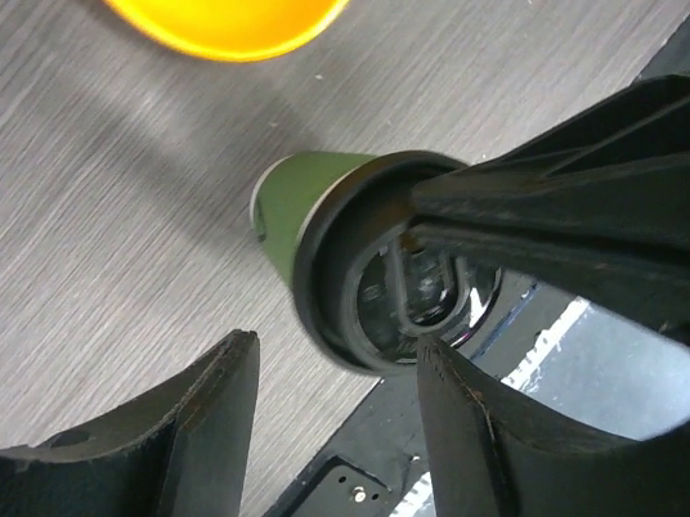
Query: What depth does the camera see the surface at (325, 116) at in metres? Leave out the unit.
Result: 0.273
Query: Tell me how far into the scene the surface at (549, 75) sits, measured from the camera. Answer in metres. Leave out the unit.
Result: 0.332
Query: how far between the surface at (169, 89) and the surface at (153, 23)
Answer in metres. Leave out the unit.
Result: 0.063
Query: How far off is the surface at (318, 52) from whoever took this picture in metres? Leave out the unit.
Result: 0.261
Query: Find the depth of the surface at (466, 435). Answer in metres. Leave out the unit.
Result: 0.088
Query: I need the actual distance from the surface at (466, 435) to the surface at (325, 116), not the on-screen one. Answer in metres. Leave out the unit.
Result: 0.216
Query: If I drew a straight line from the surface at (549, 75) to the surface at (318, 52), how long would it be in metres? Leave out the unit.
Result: 0.163
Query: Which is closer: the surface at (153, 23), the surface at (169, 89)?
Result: surface at (153, 23)
